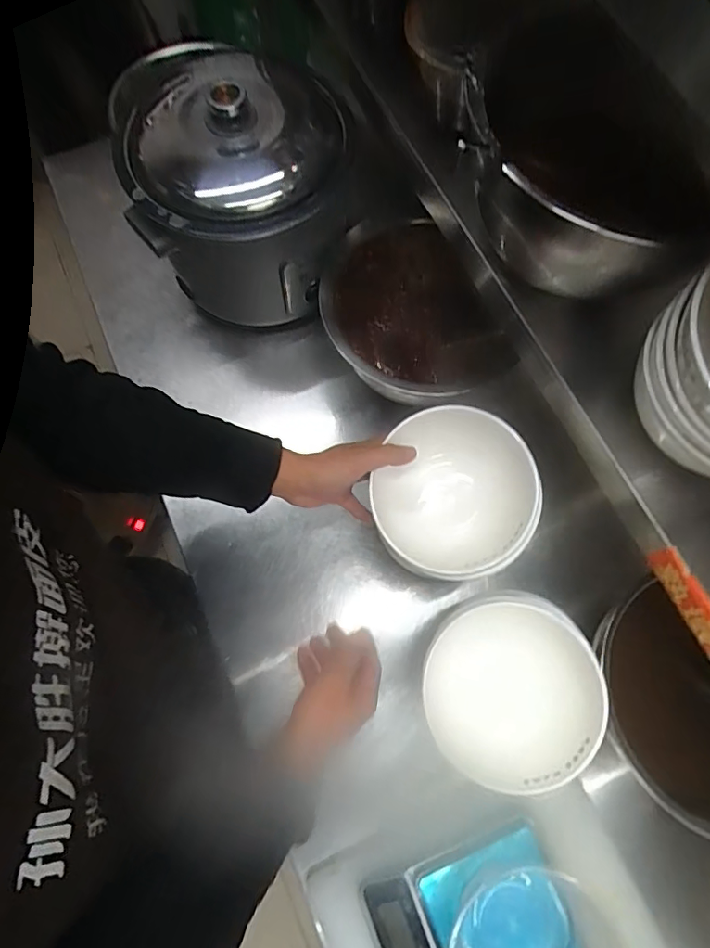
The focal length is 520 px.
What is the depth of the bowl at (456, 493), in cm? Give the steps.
Endpoints: (456, 404), (456, 581)
Physical size ≈ 18.9 cm
Size in pixels = 581 - 404 = 177 px
Distance from the camera = focal length × physical size / size in pixels = 520 × 18.9 / 177 = 55.5 cm
